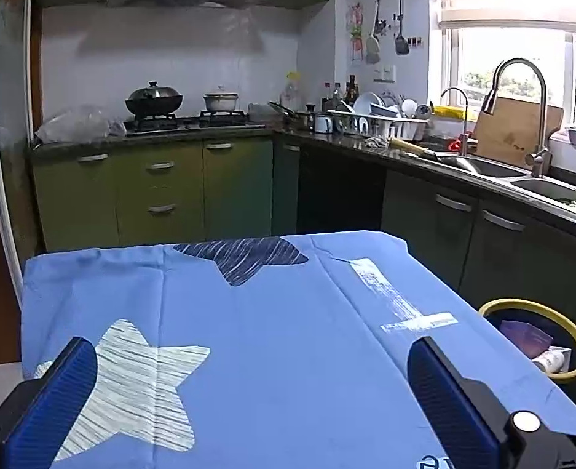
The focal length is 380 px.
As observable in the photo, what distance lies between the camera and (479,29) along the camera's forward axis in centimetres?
146.5

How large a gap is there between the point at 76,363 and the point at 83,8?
2429mm

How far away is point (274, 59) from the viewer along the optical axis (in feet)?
7.944

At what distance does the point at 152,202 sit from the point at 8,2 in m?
1.223

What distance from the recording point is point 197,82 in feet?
7.307

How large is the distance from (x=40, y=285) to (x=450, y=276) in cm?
109.1

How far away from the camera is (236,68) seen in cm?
232.1

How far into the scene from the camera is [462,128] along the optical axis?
5.100ft

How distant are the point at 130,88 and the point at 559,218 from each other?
7.337 feet

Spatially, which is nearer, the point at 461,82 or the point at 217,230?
the point at 461,82

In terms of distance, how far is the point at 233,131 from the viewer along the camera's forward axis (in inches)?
75.14

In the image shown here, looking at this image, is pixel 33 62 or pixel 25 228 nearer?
pixel 25 228

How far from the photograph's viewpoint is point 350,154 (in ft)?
4.809

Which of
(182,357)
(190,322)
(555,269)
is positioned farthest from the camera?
(555,269)

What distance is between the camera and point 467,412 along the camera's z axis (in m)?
0.076

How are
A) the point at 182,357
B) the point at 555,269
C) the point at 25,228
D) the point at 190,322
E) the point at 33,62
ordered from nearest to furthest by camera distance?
the point at 182,357, the point at 190,322, the point at 555,269, the point at 25,228, the point at 33,62

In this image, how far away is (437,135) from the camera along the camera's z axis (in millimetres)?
1696

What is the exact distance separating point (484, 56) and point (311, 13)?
1.255 meters

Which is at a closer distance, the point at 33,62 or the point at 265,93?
the point at 33,62

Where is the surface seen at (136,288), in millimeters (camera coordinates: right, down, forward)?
(-227, 83, 535)

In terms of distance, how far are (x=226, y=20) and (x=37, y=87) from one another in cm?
126.8

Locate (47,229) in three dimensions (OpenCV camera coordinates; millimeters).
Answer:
(-1184, -28, 1603)

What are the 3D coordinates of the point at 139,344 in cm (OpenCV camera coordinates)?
(-17.7, 13.3, 41.7)
